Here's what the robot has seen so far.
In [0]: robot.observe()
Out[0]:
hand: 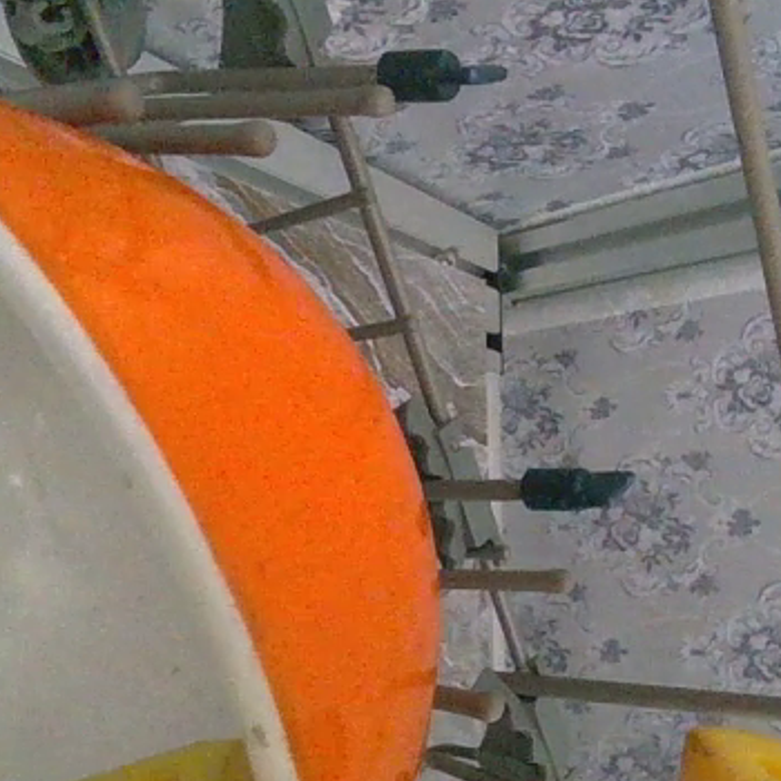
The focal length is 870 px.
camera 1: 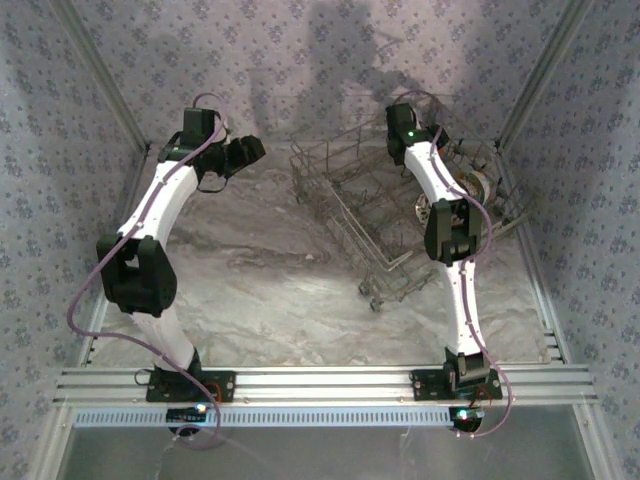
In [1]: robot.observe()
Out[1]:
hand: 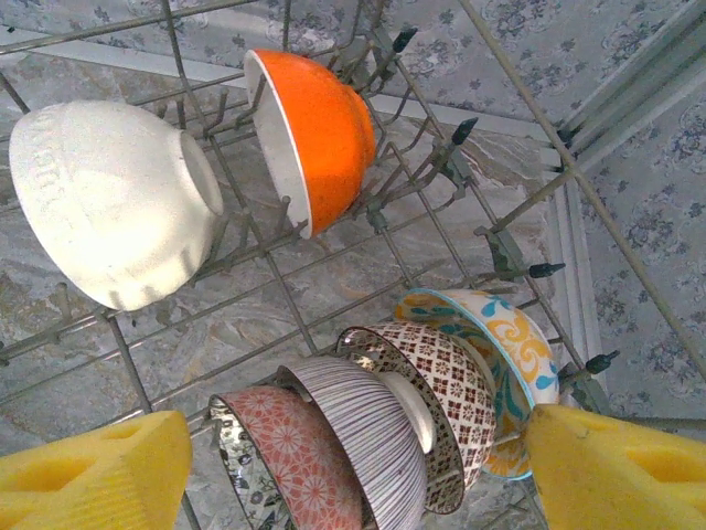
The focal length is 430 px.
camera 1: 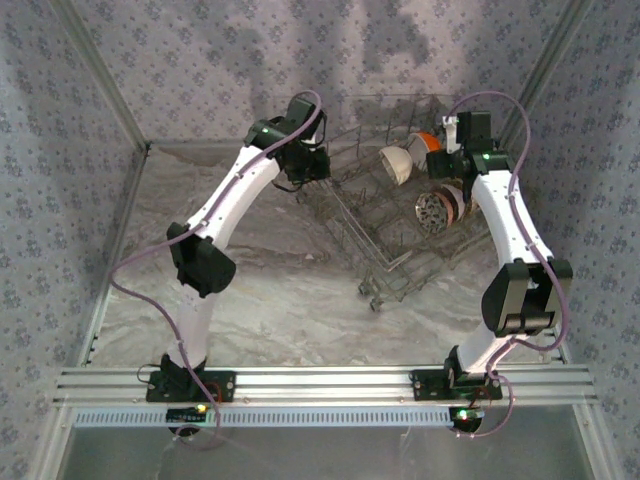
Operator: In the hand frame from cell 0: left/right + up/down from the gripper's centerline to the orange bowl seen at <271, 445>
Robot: Left by 16mm, then up by 43mm
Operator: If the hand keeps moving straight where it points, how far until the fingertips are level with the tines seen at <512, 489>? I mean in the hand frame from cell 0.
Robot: 94mm
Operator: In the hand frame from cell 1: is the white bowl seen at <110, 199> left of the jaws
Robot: Yep
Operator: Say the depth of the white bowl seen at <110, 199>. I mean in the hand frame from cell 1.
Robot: 190mm
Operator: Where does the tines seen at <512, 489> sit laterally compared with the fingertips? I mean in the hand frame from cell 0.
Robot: Right by 10mm
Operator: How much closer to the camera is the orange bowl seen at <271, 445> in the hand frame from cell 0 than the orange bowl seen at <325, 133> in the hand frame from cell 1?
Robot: 158mm
